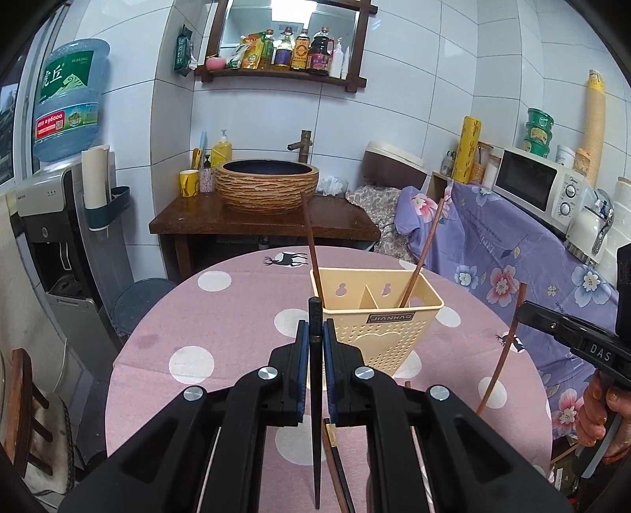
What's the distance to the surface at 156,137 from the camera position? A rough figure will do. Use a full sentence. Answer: The camera is separated from the surface at 156,137 by 60 cm.
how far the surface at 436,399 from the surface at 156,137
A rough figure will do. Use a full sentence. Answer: Taking depth into account, the surface at 436,399 and the surface at 156,137 are 92 cm apart.
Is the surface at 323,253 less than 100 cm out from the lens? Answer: Yes.
